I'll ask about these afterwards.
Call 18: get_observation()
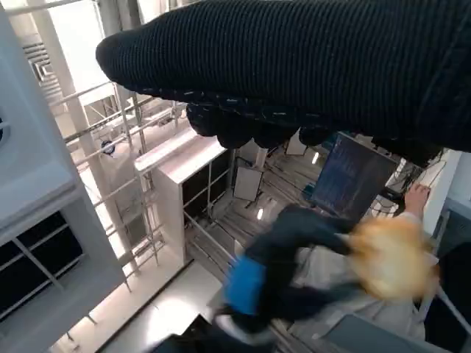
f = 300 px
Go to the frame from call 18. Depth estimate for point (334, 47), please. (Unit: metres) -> From where the picture was taken, point (334, 47) is about 0.059m away.
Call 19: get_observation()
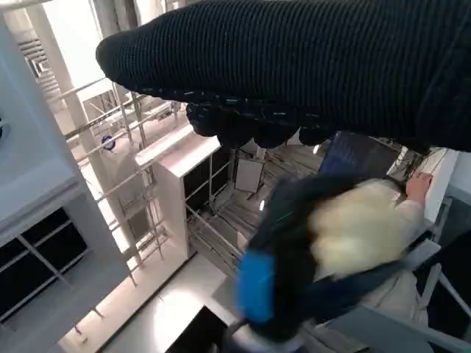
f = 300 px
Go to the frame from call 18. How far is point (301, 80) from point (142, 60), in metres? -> Straight-line distance, point (301, 80) to point (142, 60): 0.041m.
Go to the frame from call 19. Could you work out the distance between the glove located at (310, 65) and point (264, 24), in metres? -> A straight line from the glove located at (310, 65) to point (264, 24) would be 0.013m long.
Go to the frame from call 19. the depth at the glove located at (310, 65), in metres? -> The distance from the camera to the glove located at (310, 65) is 0.056m.
